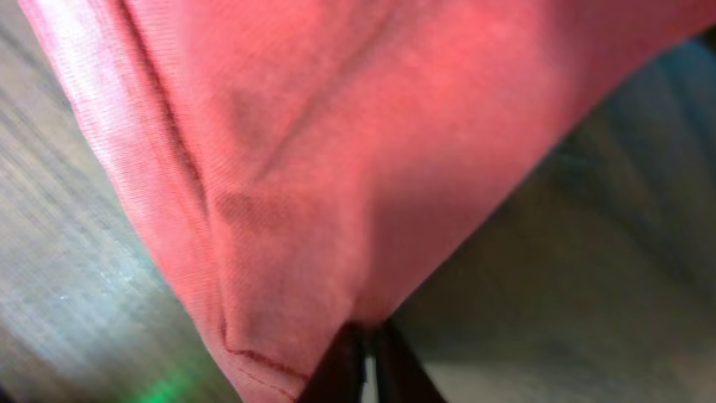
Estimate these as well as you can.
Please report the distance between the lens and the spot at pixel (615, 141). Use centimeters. The camera is 6.8cm from the spot at pixel (615, 141).
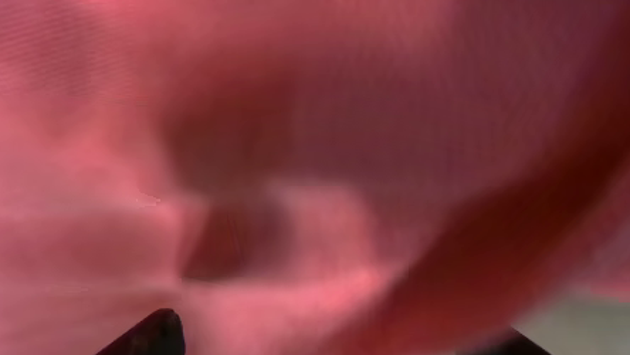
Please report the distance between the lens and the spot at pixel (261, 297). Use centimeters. The camera is 10.5cm from the spot at pixel (261, 297).
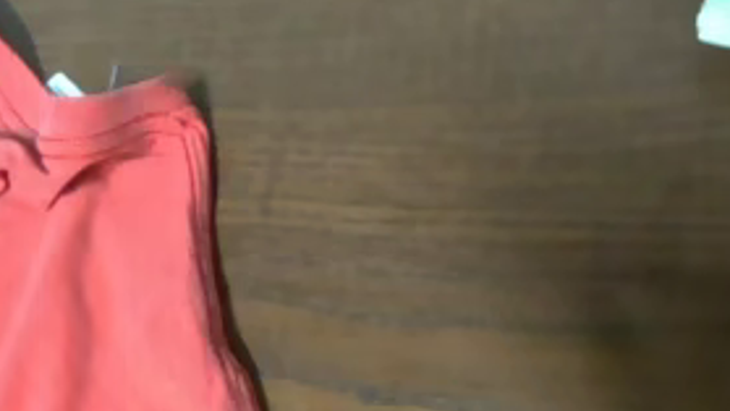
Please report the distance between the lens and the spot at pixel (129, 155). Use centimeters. The camera is 32.2cm from the spot at pixel (129, 155).
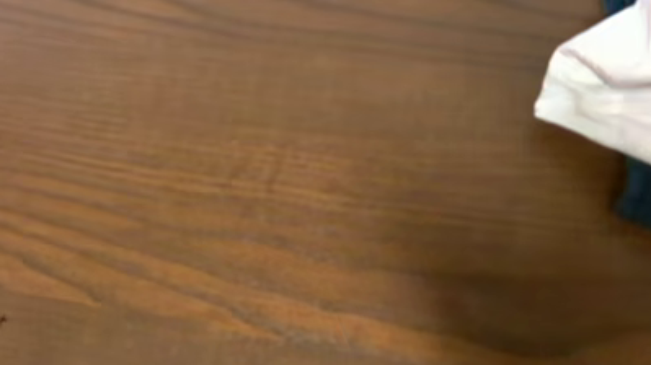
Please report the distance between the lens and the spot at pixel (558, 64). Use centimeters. The camera is 29.1cm from the spot at pixel (558, 64).
